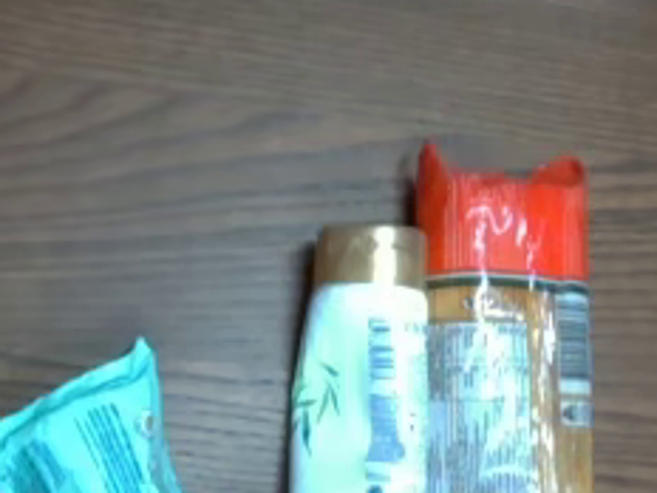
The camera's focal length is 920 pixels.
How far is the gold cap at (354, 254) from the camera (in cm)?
38.7
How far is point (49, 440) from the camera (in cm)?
35.0
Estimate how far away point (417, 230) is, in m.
0.39
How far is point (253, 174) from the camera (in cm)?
41.1
